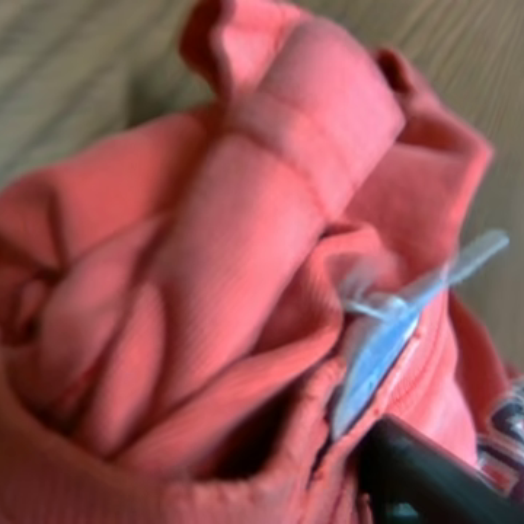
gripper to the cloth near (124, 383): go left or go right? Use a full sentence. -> To bring the tool in line with the cloth, nudge it left.
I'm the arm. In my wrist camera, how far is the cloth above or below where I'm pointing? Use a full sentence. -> In the end effector's frame, the cloth's up/down displacement from the approach line is 0.9 inches up.
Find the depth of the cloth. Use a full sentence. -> The estimated depth of the cloth from the camera is 2.9 inches.
